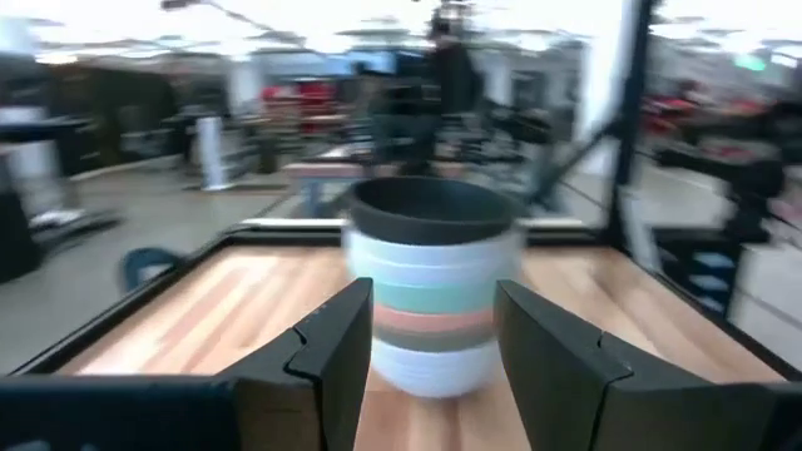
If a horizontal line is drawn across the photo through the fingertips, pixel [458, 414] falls below it.
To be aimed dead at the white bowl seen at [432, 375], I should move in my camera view down.
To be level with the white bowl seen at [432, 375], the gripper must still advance 169 mm.
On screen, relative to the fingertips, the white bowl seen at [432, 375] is lower.
